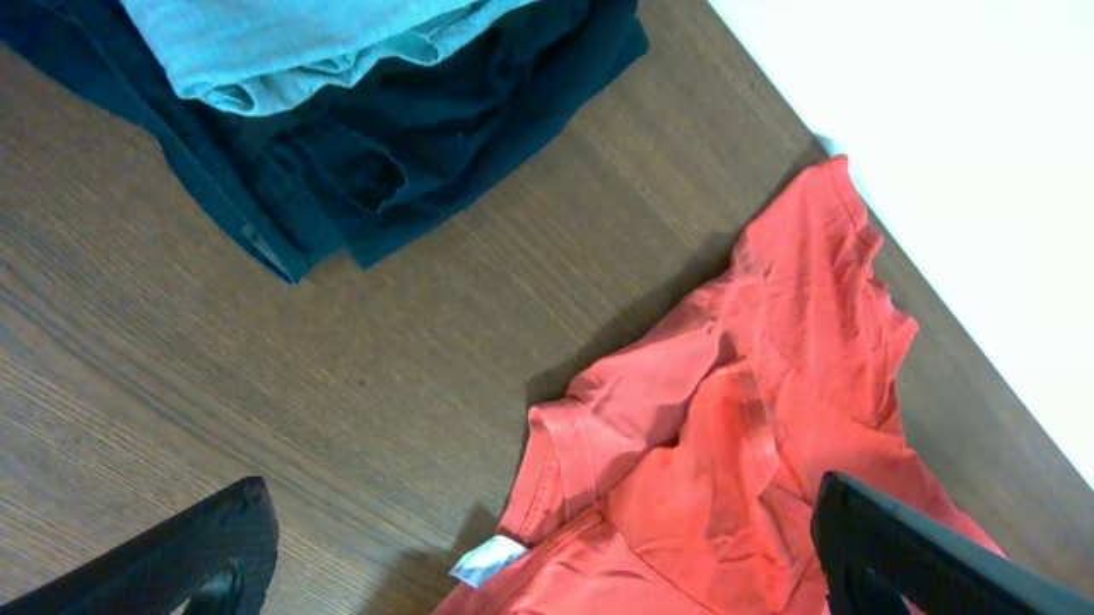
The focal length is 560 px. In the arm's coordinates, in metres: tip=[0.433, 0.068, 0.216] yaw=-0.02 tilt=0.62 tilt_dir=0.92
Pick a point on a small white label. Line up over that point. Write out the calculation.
Small white label: at (499, 552)
Going straight down, the gripper lands at: (383, 381)
Offset right in the picture ≈ 0.066 m
Offset up in the picture ≈ -0.100 m
Picture right, in the arm's axes = (cos(yaw), sin(yaw)) = (cos(-0.02), sin(-0.02)) = (1.000, -0.020)
Picture up, in the arm's axes = (-sin(yaw), cos(yaw)) = (0.020, 1.000)
Move = offset right × picture right + offset up × picture up = 0.066 × (1.000, -0.020) + (-0.100) × (0.020, 1.000) = (0.064, -0.101) m
New position = tip + move = (0.433, 0.068) + (0.064, -0.101) = (0.497, -0.033) m
Distance to move = √(0.064² + (-0.101)²) = 0.120 m
Already lined up (within 0.02 m)? 0.120 ≥ 0.02, so no
